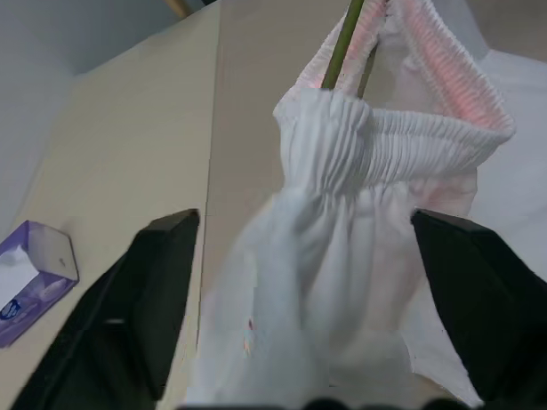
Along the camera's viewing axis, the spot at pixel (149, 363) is 7.0 centimetres out.
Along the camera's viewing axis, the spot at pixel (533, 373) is 6.4 centimetres out.
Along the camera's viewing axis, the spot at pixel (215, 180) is 39.3 centimetres out.
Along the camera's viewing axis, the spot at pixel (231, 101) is 45.9 centimetres out.
